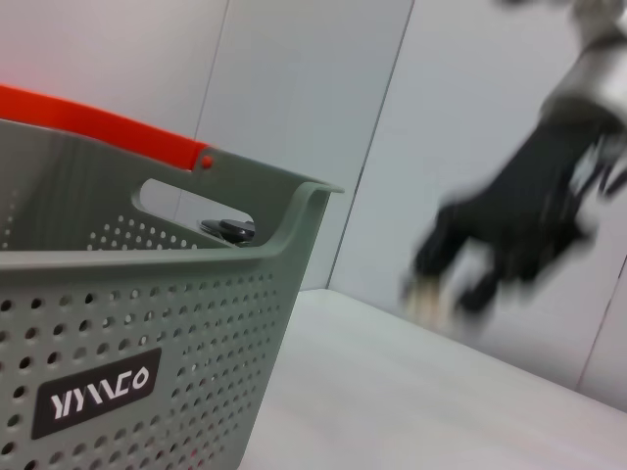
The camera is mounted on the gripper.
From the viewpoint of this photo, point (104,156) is 45.8 centimeters away.
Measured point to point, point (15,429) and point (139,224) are 26.7 centimeters apart.
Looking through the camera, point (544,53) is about 82.2 centimeters away.
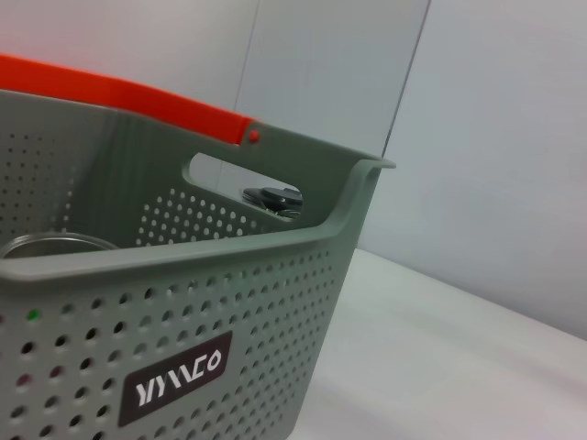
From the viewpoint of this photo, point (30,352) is 15.7 centimeters away.
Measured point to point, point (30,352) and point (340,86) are 63.8 centimeters apart.
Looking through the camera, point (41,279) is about 14.6 centimeters away.
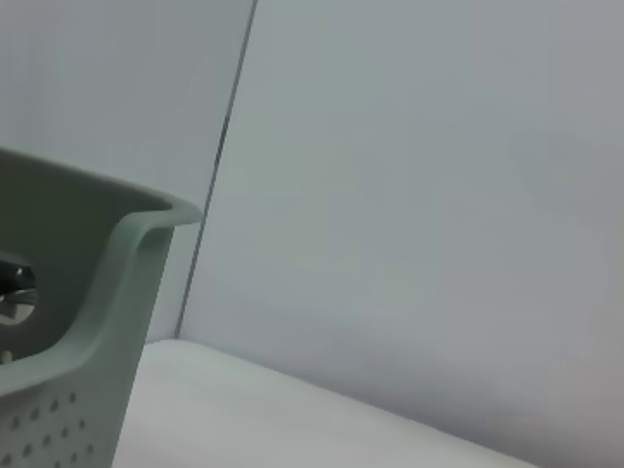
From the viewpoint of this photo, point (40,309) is 37.2 centimeters away.
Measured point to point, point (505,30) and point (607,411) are 30.6 centimeters apart.
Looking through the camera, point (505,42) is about 85.0 centimeters away.
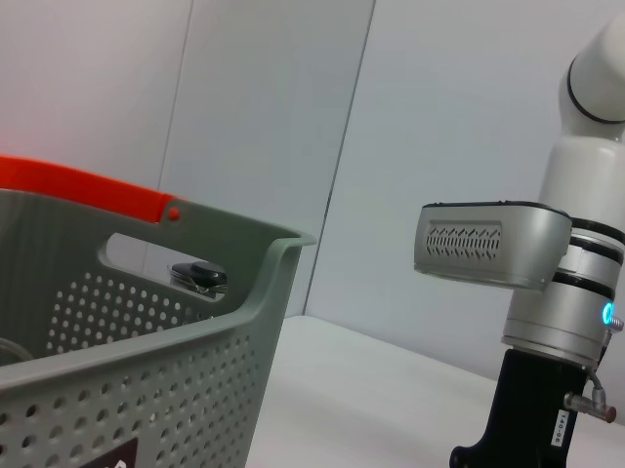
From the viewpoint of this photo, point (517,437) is 38.2 centimeters away.
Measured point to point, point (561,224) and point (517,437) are 13.8 centimeters apart.
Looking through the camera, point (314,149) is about 85.3 centimeters away.
